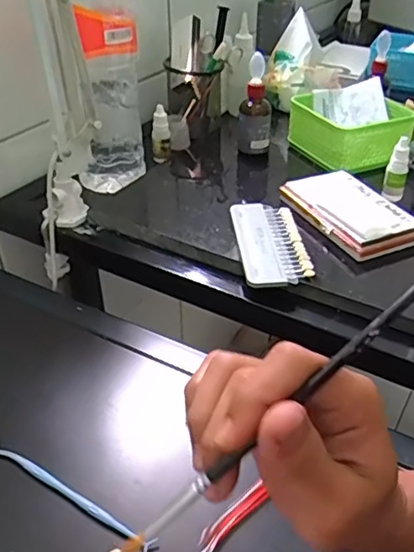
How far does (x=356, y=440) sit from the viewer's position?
0.251 metres

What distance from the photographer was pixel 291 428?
21.4 cm

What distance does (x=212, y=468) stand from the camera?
0.236m

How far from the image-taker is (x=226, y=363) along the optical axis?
0.271 m

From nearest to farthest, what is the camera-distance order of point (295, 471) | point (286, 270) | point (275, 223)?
1. point (295, 471)
2. point (286, 270)
3. point (275, 223)

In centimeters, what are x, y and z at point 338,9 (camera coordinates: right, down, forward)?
(37.0, -74.2, 156.8)

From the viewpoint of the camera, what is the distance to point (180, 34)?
2.855 feet

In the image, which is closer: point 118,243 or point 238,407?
point 238,407

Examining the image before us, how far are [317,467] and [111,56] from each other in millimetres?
551

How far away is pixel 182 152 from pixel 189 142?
0.022m

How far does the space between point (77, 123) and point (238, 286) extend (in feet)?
0.842

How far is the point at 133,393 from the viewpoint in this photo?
55.4 cm

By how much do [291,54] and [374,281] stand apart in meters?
0.545

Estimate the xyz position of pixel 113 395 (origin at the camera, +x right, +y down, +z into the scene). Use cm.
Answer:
(-9.3, 12.0, 56.1)

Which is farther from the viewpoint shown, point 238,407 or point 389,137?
point 389,137

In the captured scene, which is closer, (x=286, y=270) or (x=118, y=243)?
(x=286, y=270)

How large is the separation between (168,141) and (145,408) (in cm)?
40.3

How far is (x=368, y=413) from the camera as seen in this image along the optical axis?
9.91 inches

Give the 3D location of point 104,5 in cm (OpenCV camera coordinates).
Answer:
(-11.1, -29.5, 63.4)

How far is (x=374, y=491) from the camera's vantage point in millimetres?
248

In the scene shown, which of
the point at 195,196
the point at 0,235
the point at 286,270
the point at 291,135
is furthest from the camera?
the point at 195,196

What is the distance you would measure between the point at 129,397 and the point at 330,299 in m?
0.221

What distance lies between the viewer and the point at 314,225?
2.026 ft
